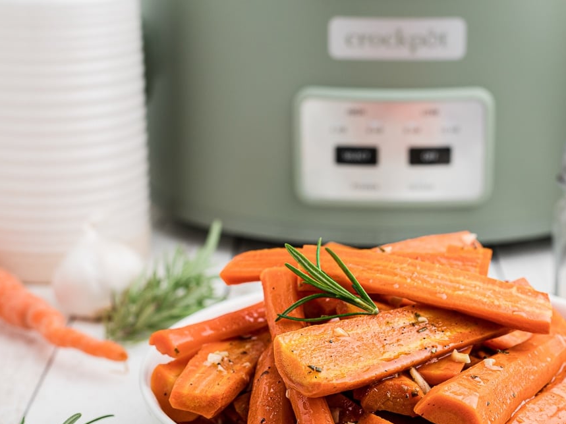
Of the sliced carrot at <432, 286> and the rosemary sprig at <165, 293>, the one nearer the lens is the sliced carrot.
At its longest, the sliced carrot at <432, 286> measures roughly 12.3 cm.
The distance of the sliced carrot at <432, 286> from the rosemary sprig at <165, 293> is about 23.1 cm.
